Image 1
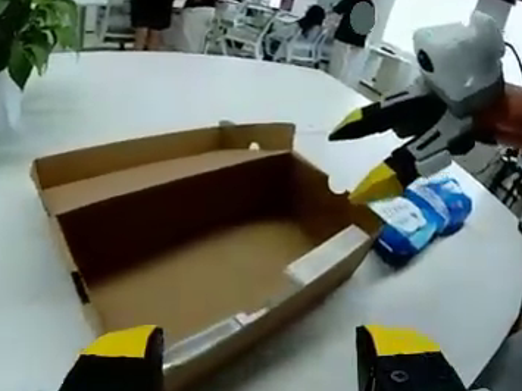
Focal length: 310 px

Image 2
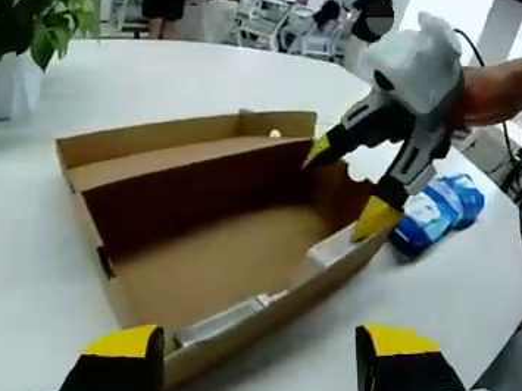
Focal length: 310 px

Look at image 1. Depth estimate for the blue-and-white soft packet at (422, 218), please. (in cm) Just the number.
45

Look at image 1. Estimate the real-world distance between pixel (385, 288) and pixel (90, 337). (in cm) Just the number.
34

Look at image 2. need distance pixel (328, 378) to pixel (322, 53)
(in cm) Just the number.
365

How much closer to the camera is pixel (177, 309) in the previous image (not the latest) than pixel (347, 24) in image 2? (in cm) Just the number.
300

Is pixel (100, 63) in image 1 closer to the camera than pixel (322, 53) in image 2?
Yes.

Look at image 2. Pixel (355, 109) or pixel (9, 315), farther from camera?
pixel (355, 109)

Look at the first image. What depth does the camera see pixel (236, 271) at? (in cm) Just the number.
33

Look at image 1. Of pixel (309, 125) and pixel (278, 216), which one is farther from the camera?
pixel (309, 125)

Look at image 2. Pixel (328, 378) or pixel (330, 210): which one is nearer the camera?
pixel (328, 378)

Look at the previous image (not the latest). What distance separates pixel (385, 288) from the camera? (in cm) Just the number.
36

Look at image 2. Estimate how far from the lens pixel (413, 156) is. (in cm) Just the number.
25

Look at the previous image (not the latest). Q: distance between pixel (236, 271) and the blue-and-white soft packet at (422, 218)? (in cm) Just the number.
32

